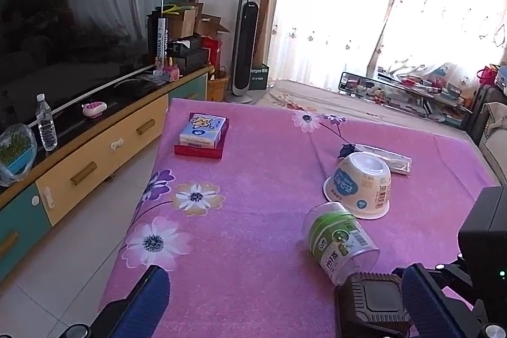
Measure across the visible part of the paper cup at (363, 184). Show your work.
Real span ≈ 7.8 cm
Edge pixels: (336, 168), (389, 200)
Span in pixels = √((389 - 336)² + (200 - 168)²) = 62 px
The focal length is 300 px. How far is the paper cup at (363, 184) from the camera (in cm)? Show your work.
Depth = focal length · real span / span in pixels = 300 · 7.8 / 62 = 37.7 cm
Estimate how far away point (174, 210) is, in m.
0.327
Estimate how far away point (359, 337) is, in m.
0.212
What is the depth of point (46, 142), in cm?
92.6
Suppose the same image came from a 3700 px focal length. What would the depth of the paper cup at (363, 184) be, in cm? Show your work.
Depth = focal length · real span / span in pixels = 3700 · 7.8 / 62 = 465.5 cm
